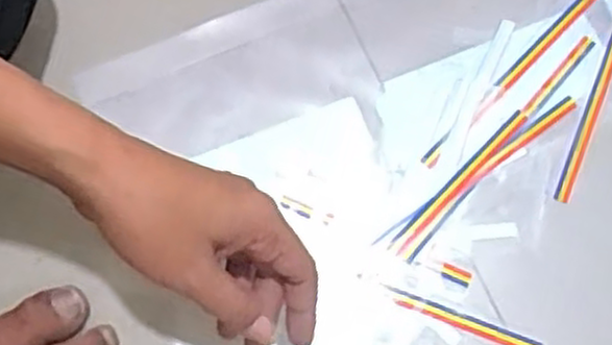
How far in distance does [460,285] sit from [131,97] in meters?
0.27

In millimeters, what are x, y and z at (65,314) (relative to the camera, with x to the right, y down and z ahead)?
(-156, 91, 510)

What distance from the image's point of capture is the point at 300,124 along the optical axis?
22.27 inches

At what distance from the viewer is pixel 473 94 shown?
58.1 cm

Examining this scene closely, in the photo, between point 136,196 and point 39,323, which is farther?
point 39,323

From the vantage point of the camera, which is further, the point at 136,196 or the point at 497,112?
the point at 497,112

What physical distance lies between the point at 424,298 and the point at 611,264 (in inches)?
5.28

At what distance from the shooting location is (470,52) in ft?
1.93

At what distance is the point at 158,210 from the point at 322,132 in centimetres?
19.9

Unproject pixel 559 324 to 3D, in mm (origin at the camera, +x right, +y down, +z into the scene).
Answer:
(172, 103, 541)

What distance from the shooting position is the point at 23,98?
0.38 metres

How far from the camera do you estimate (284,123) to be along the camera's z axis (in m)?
0.56

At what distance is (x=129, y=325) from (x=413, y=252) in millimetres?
199

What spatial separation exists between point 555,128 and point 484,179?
67mm

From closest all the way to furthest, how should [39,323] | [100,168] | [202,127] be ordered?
1. [100,168]
2. [39,323]
3. [202,127]

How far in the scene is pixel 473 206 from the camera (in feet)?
1.84

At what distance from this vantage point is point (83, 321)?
0.51 metres

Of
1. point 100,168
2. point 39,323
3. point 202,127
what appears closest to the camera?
point 100,168

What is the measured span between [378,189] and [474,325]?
4.46 inches

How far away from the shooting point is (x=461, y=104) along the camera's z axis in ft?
1.90

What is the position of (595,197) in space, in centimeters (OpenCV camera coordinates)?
(20.7, 1.8, 56.9)

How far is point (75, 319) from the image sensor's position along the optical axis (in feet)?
1.68

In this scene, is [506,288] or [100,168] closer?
[100,168]
